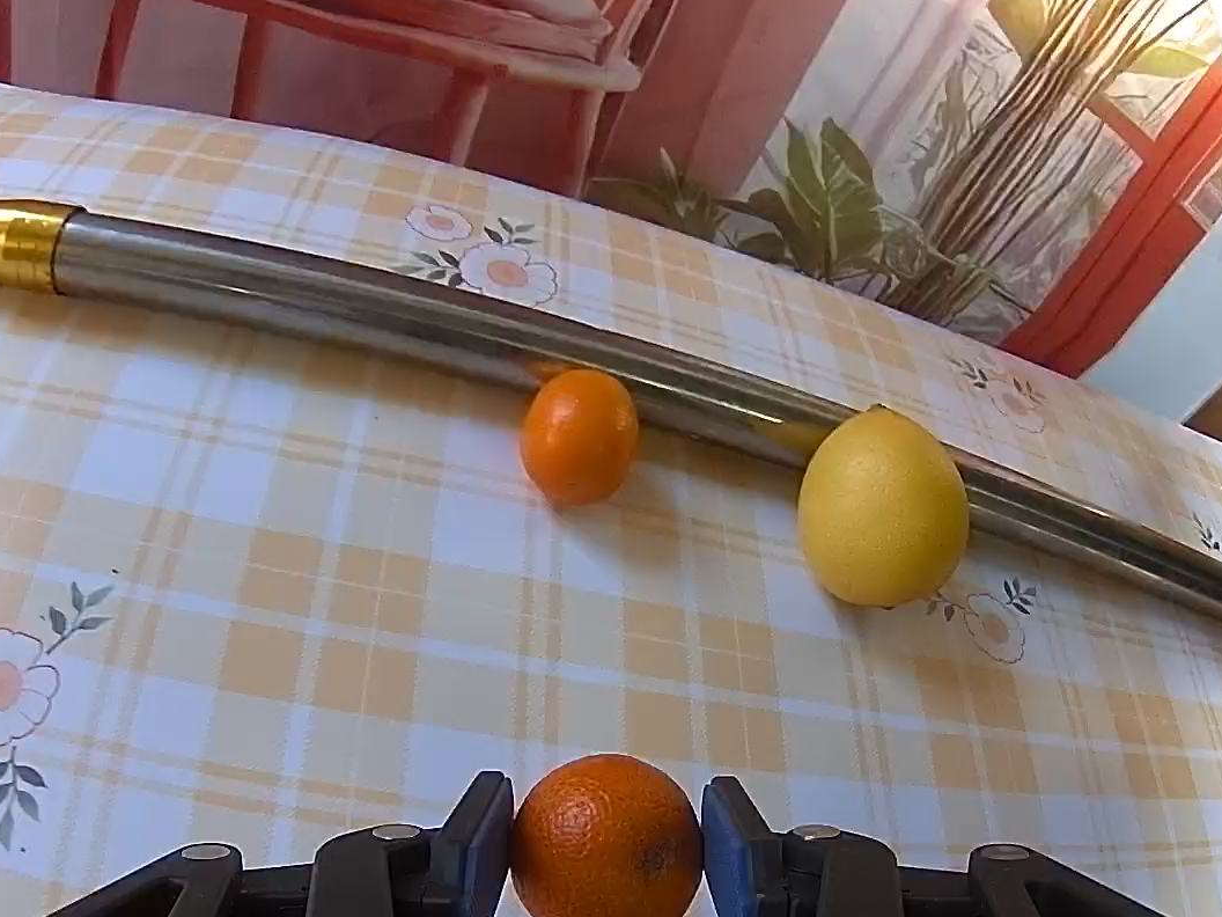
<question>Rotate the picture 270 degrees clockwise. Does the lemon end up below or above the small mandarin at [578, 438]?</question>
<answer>Above.</answer>
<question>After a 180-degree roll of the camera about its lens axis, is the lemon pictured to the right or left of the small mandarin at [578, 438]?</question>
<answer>Left.</answer>
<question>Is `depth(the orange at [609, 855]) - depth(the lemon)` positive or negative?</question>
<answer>Negative.</answer>
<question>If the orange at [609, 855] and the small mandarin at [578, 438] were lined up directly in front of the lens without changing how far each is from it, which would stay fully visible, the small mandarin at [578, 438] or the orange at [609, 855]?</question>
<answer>The orange.</answer>
